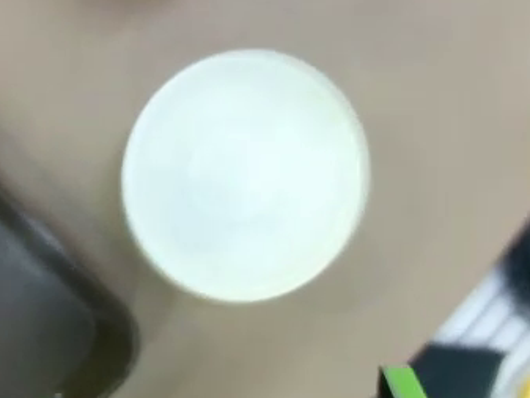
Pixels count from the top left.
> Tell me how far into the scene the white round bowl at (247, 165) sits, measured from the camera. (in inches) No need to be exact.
10 in or so.
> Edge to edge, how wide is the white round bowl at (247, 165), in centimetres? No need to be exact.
11 cm
